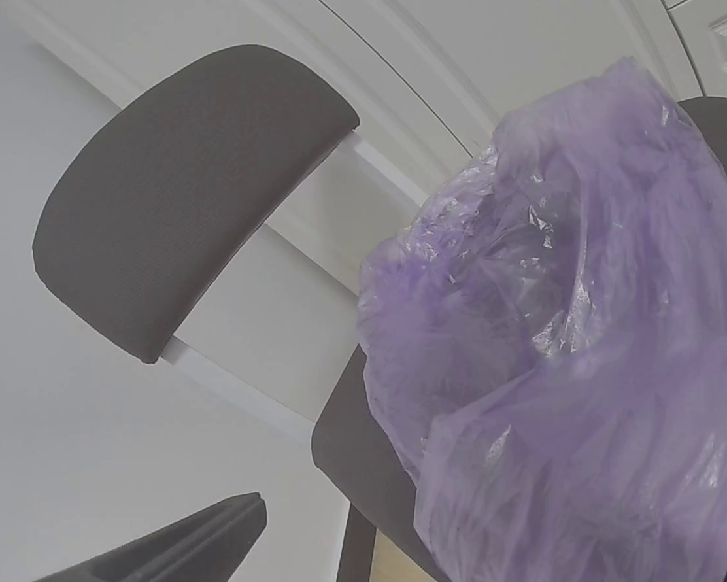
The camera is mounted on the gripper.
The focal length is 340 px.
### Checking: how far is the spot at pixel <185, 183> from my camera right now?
About 0.321 metres.

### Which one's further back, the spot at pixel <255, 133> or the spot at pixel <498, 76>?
The spot at pixel <498, 76>.

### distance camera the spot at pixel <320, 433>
About 0.315 metres.

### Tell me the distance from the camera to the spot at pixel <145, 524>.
About 0.453 metres.

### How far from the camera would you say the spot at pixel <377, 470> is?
About 0.211 metres.

